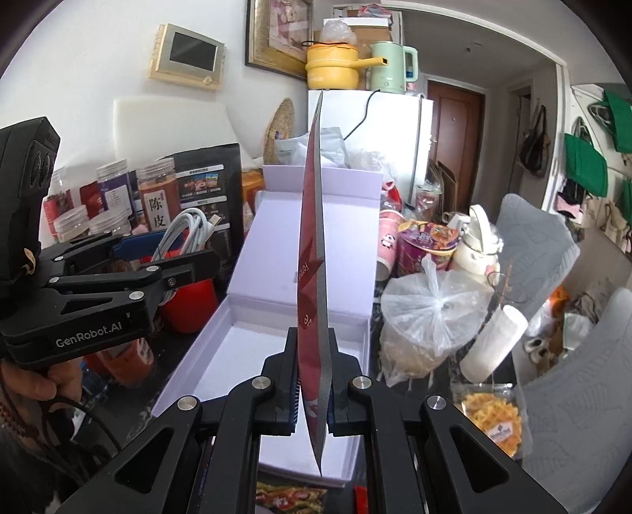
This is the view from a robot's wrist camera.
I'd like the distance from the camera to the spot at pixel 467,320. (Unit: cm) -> 26.4
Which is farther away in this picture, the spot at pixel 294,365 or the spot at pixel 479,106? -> spot at pixel 479,106
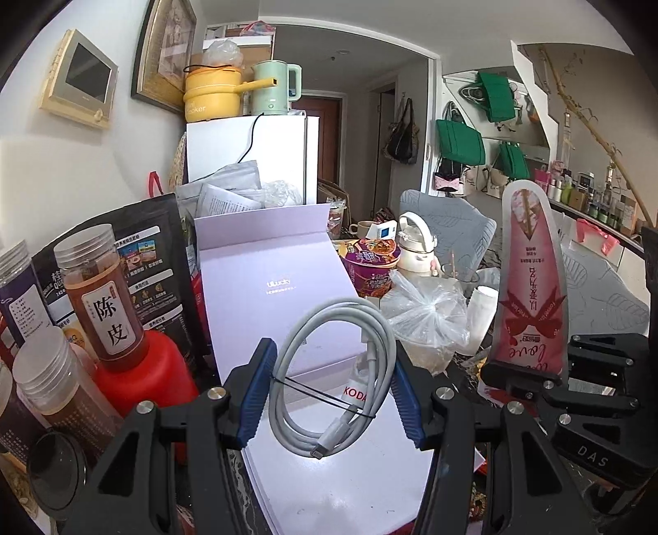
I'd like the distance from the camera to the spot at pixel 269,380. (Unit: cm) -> 10.4
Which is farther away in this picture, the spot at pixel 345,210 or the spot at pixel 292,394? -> spot at pixel 345,210
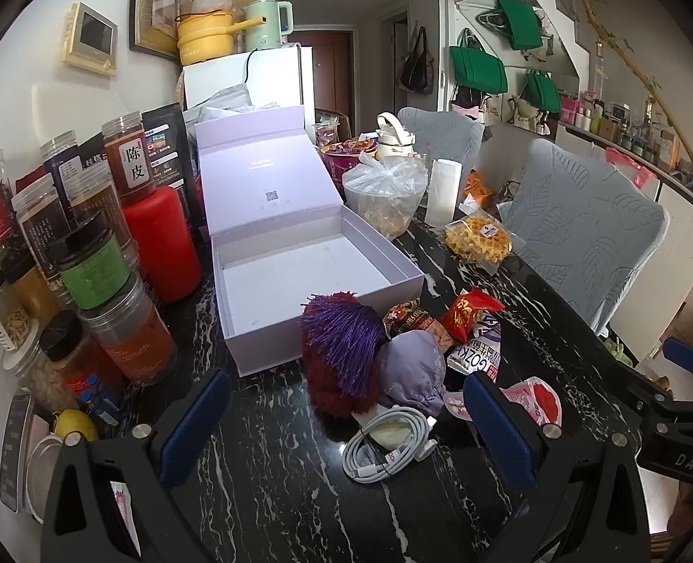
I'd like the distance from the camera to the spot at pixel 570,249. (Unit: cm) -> 50.7
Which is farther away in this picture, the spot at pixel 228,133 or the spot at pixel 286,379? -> spot at pixel 228,133
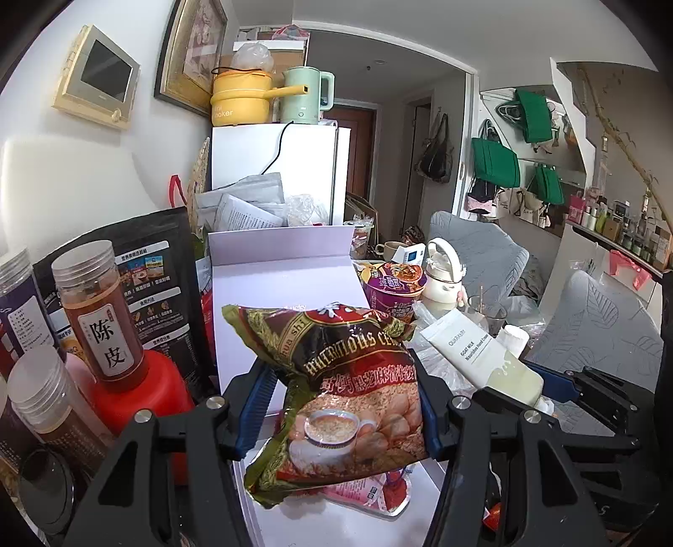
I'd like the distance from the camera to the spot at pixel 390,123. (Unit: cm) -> 294.6
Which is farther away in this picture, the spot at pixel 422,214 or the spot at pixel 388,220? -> spot at pixel 388,220
